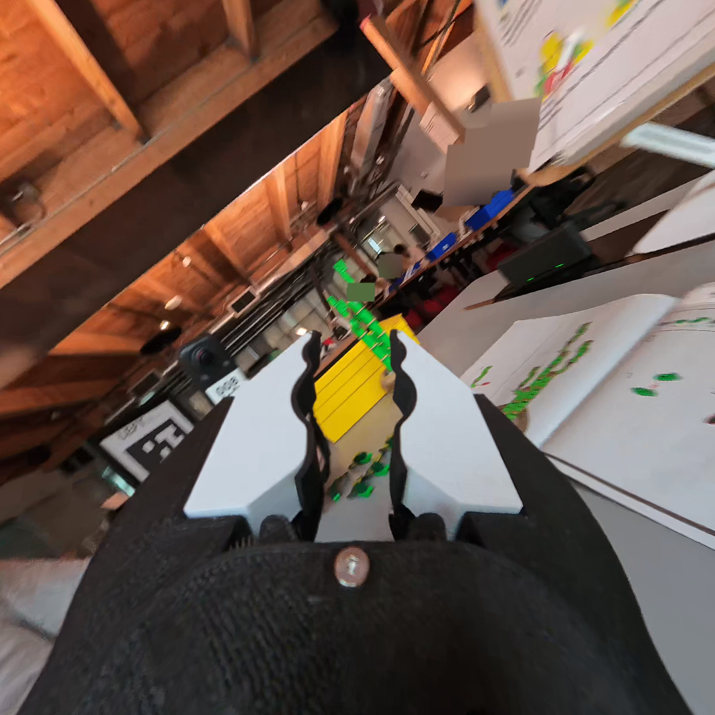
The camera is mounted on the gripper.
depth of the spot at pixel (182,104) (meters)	2.68
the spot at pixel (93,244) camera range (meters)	2.59
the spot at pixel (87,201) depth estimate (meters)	2.57
